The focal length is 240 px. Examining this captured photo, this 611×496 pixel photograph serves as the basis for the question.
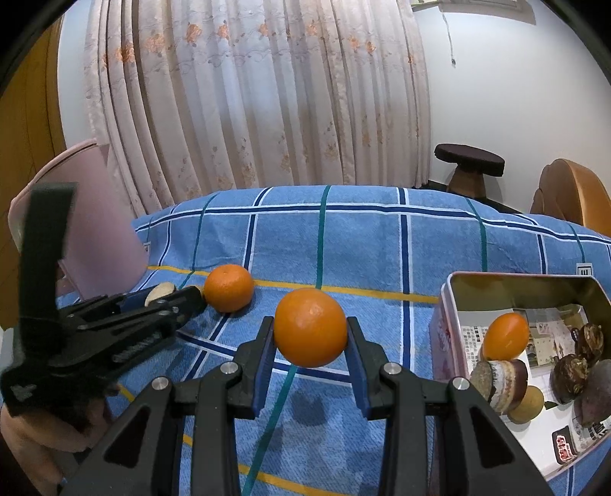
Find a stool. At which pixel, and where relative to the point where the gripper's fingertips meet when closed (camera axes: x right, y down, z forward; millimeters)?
[470, 160], offset (1199, -790, 1175)

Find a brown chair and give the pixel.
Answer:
[573, 195]

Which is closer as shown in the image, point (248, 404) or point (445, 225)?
point (248, 404)

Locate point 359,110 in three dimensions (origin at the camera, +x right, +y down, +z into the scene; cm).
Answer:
(32.7, -95.4, 122.3)

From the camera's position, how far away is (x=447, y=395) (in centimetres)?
6.1

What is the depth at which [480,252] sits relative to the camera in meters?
0.17

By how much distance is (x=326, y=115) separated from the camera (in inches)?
40.96

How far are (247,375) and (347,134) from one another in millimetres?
1389

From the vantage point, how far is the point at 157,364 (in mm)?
163

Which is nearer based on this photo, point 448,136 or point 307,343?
point 307,343

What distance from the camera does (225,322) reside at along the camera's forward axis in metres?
0.20

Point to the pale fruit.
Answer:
[159,292]

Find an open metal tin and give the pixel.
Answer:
[455, 305]

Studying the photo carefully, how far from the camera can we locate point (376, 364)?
7.8cm

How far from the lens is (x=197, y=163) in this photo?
2.691ft

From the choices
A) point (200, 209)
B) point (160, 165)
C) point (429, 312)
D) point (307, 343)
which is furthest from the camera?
point (160, 165)

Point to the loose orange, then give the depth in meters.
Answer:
[229,288], 0.192 meters

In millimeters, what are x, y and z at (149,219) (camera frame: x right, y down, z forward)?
(-291, -80, 353)

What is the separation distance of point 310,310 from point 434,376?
10.5 cm

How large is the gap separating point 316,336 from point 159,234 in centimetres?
33.2

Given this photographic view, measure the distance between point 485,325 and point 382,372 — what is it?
143mm

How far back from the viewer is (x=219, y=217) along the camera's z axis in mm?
264
